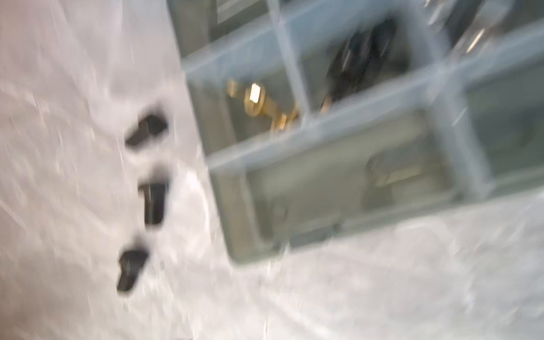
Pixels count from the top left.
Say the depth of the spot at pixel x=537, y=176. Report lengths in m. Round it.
About 0.18 meters

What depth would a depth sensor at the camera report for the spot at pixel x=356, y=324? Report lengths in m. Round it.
About 0.21 meters

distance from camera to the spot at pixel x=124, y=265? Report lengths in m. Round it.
About 0.25 meters

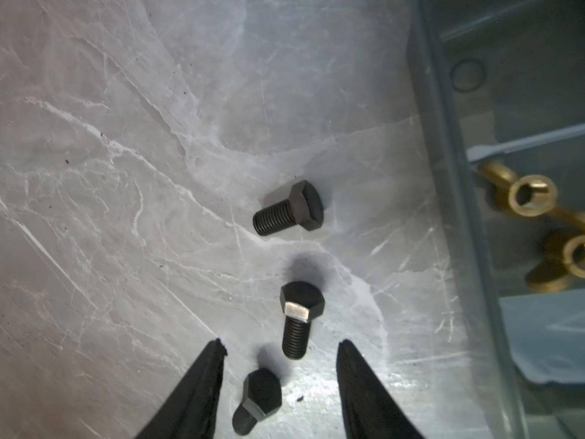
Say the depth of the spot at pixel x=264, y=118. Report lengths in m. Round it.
About 0.16 meters

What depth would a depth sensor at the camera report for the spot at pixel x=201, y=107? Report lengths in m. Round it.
About 0.17 meters

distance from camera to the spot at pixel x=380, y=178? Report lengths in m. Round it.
About 0.14 meters

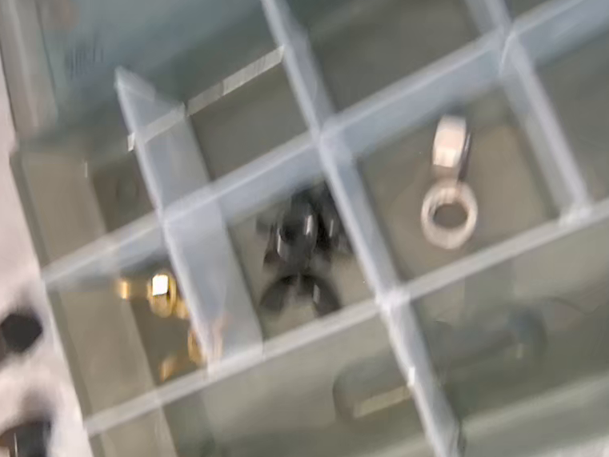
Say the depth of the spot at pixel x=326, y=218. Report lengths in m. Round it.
About 0.25 meters

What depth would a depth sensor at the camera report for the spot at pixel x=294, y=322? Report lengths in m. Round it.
About 0.26 meters

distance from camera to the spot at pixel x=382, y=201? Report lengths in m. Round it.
About 0.25 meters

